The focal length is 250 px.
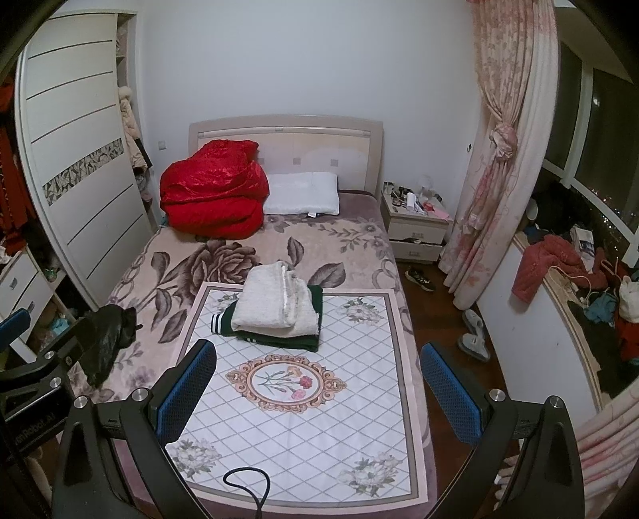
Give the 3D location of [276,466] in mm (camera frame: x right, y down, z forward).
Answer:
(-118, 577, 558)

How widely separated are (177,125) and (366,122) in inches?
55.83

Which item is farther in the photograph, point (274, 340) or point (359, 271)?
point (359, 271)

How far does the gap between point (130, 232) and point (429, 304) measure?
7.712 feet

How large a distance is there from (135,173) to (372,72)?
77.39 inches

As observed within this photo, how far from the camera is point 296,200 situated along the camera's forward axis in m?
1.53

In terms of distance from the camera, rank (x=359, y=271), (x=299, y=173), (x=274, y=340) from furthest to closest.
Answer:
(x=299, y=173)
(x=359, y=271)
(x=274, y=340)

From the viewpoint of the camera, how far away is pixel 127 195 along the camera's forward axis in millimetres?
1459

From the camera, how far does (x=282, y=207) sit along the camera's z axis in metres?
1.50

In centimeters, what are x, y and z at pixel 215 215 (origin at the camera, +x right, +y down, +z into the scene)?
(-52.4, -28.5, 119.3)

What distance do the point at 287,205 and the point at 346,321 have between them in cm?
86.1

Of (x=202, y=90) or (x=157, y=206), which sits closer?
(x=202, y=90)

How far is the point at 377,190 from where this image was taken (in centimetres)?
180.2

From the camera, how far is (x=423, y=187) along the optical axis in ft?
5.63

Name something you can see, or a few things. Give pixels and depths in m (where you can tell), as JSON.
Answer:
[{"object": "folded cream garment", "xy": [277, 304], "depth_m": 0.822}, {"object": "clothes-strewn window ledge", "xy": [564, 283]}, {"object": "white diamond-patterned mat", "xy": [304, 419], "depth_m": 0.679}, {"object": "crumpled black garment", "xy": [110, 331], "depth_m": 0.750}]

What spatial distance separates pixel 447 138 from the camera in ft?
4.87

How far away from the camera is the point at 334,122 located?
1.46 m

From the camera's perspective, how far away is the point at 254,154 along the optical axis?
1.49 metres
